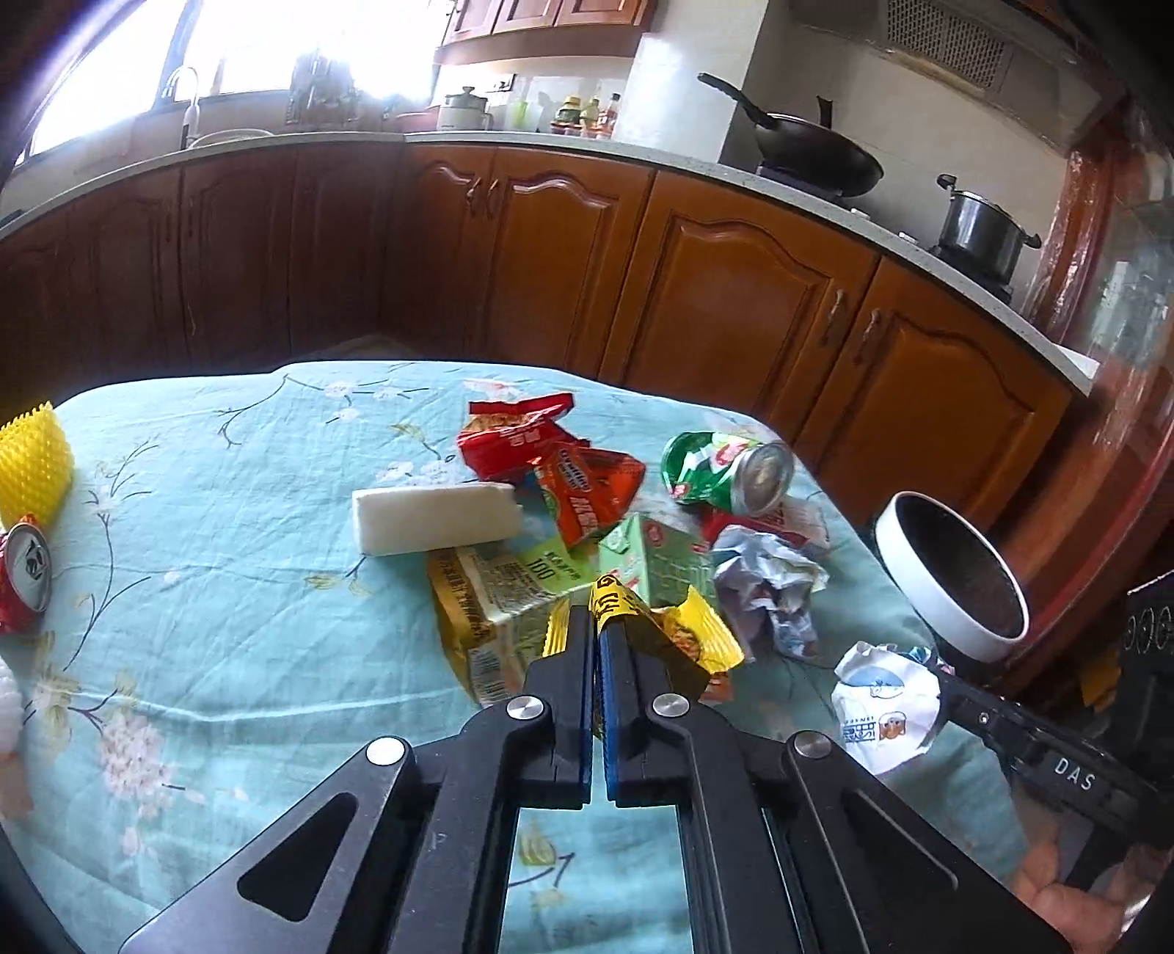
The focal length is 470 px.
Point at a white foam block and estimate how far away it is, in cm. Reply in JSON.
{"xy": [393, 518], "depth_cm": 22.3}
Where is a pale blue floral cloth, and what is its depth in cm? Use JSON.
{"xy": [218, 650], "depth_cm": 17.3}
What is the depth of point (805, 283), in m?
0.706
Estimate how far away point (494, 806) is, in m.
0.055
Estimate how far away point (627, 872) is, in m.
0.152
